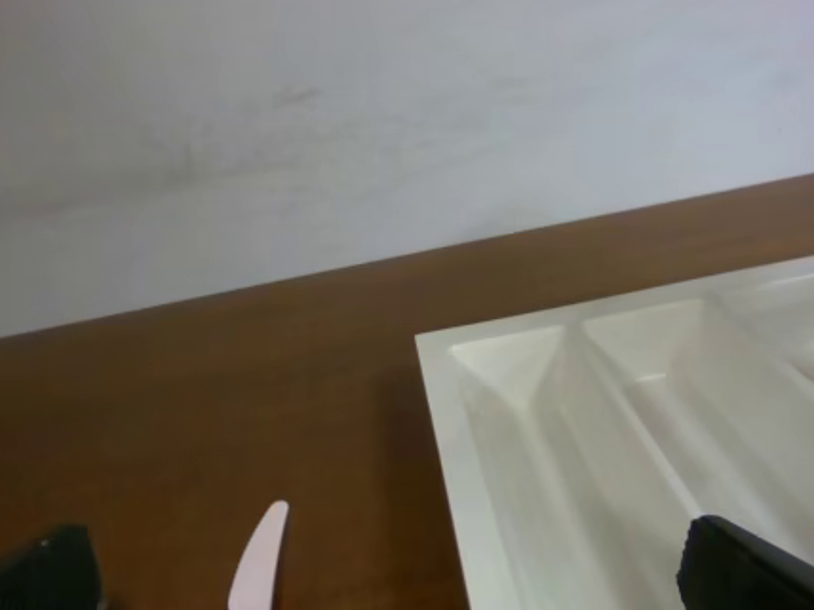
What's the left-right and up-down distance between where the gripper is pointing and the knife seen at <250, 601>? About 2.7 inches to the left and 6.9 inches down.
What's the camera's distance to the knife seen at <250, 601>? Maybe 11.7 inches.
